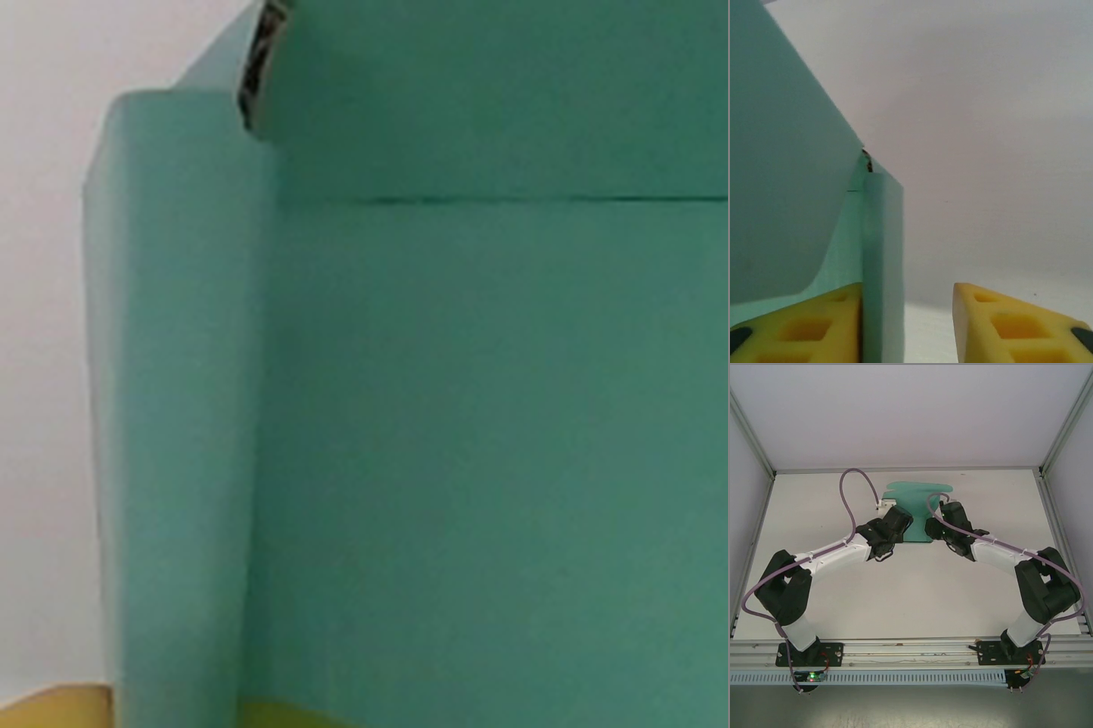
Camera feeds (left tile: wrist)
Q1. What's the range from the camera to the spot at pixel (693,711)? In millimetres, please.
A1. Approx. 155 millimetres

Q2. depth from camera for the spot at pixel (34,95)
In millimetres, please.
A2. Approx. 246 millimetres

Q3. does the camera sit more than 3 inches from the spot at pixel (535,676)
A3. Yes

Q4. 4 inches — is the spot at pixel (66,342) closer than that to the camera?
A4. No

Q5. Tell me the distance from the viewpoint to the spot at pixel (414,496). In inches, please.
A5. Approx. 6.1 inches

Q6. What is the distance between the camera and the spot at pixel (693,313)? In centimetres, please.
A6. Approx. 16.6 centimetres

